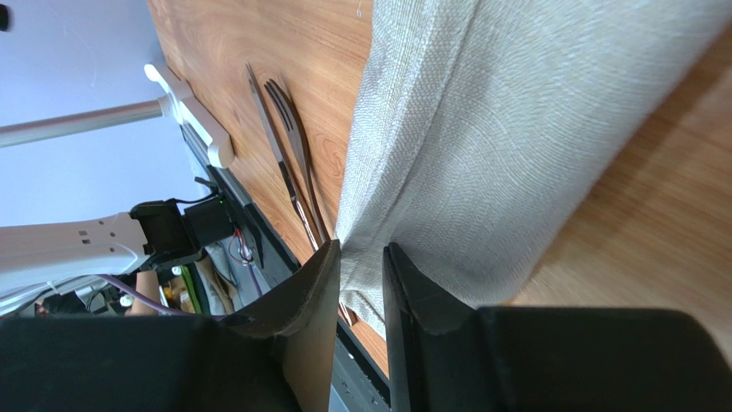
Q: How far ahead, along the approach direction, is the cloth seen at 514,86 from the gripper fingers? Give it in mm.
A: 6 millimeters.
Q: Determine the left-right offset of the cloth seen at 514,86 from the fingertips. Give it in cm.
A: 4 centimeters to the right.
